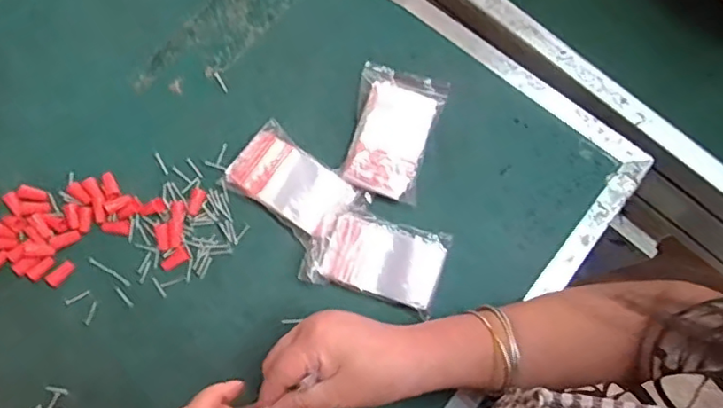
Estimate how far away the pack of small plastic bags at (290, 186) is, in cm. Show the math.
Endpoints: (242, 151), (331, 228)
Real size ≈ 10.0 cm
Size in the image = √((331 - 242)² + (228 - 151)²) = 118 px
Focal length ≈ 590 px
Distance from the camera = focal length · real size / size in the image = 590 · 10.0 / 118 = 50.0 cm
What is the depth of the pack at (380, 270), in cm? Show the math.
Endpoints: (318, 243), (438, 280)
Real size ≈ 10.3 cm
Size in the image = √((438 - 318)² + (280 - 243)²) = 126 px
Distance from the camera = focal length · real size / size in the image = 590 · 10.3 / 126 = 48.2 cm
